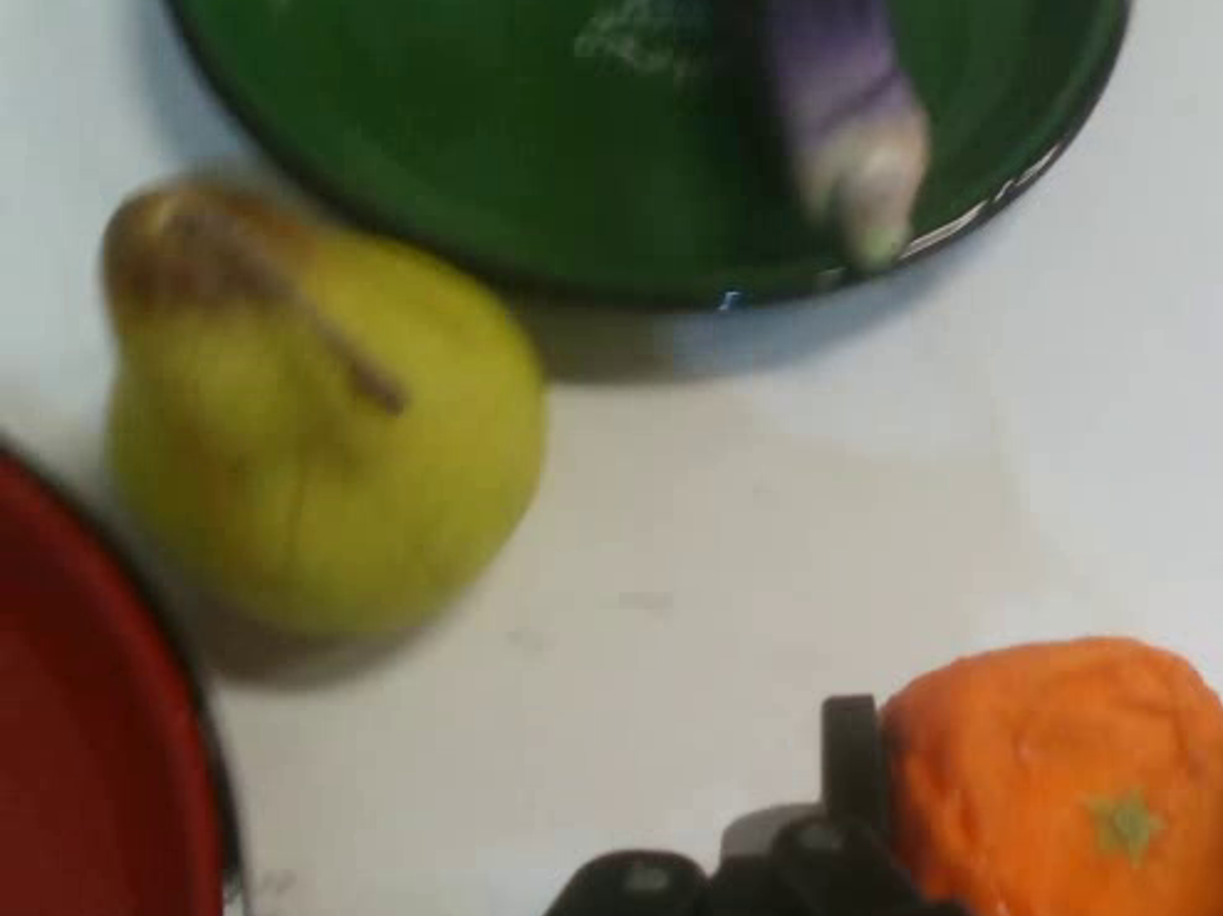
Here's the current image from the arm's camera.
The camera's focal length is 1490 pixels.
Verify: width of the pear > 5.9 centimetres? Answer yes or no. Answer: yes
dist the orange near column 1090, row 815 to the pear near column 308, row 429 in centimeters? No need to be exact. Don't use digits. Answer: fifteen centimetres
Need depth of the pear from the camera. In centimeters, please. No need to be exact. Don't use digits. Answer: twenty-four centimetres
